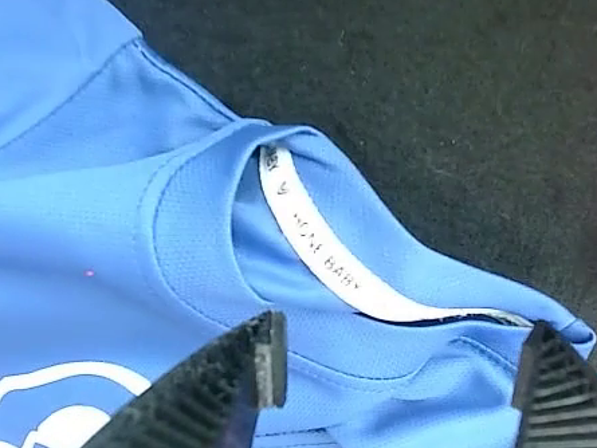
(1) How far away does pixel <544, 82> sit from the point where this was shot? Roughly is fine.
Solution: 0.19 m
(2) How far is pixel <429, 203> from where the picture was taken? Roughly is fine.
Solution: 0.20 m
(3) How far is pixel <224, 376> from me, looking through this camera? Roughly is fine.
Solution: 0.11 m
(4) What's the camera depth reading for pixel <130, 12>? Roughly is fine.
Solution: 0.19 m
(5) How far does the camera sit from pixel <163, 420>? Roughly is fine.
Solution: 0.10 m
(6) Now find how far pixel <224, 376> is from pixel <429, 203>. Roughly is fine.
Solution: 0.12 m
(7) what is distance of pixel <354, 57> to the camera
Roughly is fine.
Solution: 0.19 m
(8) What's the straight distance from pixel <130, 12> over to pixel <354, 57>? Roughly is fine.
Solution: 0.07 m
